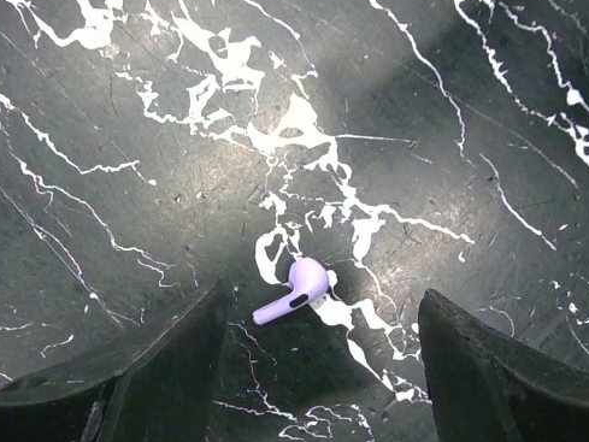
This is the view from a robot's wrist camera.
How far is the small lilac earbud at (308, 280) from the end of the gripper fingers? 2.8 centimetres
